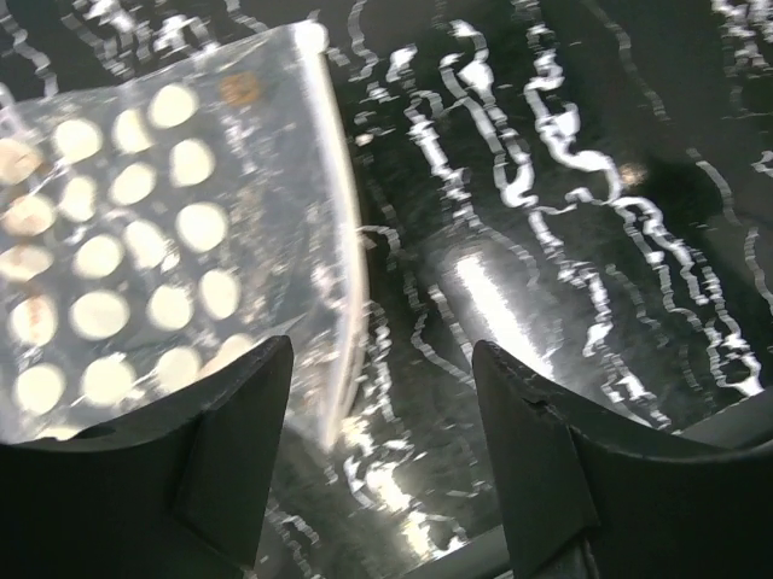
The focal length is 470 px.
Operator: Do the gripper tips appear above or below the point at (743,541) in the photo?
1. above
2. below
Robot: 1
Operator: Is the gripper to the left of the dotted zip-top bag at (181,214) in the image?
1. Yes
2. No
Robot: 2
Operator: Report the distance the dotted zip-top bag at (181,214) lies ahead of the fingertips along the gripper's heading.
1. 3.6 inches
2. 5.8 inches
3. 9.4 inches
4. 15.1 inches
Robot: 2
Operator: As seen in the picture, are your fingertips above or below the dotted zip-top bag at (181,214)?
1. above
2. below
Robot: 2
